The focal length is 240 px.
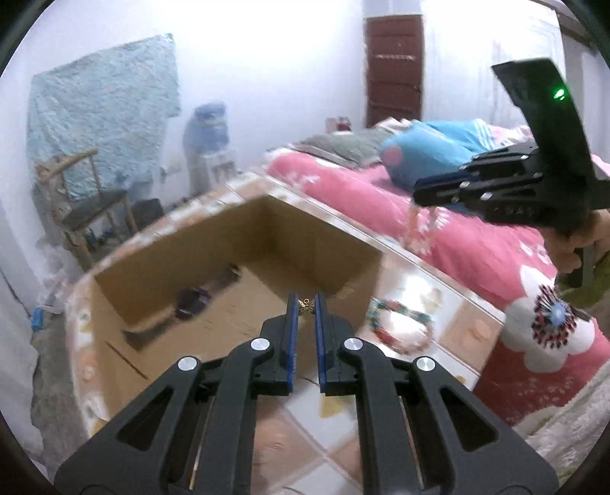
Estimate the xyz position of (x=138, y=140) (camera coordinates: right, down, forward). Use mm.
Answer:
(-1242, -747, 1273)

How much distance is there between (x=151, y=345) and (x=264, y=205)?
10.91 inches

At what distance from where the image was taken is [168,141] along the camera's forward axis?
1.450 m

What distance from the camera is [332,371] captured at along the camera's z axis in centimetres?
7.0

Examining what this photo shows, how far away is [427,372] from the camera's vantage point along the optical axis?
0.061 m

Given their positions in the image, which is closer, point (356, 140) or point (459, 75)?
point (356, 140)

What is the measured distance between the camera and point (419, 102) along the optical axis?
6.989ft

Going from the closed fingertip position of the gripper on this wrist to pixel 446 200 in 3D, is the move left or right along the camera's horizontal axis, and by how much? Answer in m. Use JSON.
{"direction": "right", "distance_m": 0.107}

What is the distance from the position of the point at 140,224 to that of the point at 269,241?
1.231 metres

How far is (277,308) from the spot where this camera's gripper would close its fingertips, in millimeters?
196

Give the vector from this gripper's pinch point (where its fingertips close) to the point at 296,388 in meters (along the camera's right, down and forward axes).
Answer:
(-0.012, 0.127, 0.091)

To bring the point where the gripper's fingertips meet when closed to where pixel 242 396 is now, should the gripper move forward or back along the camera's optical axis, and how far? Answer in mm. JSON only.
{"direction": "back", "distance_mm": 77}

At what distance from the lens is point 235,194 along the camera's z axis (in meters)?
0.606

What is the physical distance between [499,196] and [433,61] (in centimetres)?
282.6

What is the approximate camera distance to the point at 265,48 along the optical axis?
1.529 meters

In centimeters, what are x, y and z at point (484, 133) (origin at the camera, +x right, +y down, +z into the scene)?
(74.1, -45.4, 69.2)

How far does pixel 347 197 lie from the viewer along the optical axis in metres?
0.545

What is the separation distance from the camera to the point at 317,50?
1.852 metres

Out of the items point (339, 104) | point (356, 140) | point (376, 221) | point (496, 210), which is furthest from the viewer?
point (339, 104)

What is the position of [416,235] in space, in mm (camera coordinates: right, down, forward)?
(214, -13, 426)

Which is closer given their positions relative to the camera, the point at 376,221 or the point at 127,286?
the point at 127,286

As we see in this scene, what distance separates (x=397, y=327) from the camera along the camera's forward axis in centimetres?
27.9

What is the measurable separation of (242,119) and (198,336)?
1.960 meters

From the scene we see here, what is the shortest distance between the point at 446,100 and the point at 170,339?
290.3cm

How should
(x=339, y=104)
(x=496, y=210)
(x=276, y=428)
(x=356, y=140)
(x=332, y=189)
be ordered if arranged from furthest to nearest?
(x=339, y=104) → (x=356, y=140) → (x=332, y=189) → (x=276, y=428) → (x=496, y=210)

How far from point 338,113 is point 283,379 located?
2.866 metres

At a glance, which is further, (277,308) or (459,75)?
(459,75)
